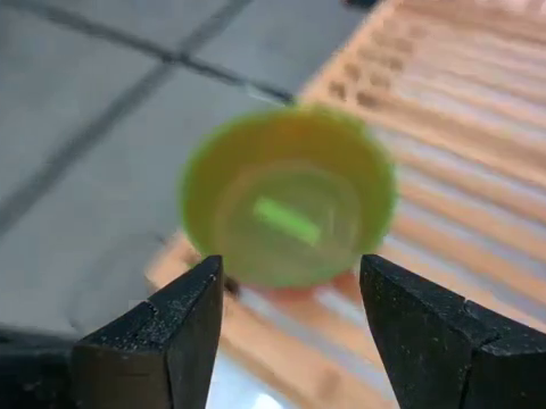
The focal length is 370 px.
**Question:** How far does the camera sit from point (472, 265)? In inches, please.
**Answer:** 9.0 inches

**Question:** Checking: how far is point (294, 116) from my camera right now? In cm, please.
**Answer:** 23.8 centimetres

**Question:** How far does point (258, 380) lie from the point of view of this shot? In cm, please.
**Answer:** 21.0 centimetres

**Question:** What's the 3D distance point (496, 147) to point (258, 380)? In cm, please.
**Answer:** 23.7 centimetres

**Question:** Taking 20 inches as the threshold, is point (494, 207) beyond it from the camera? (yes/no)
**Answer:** no

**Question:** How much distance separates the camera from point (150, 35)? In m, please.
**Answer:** 2.190 metres

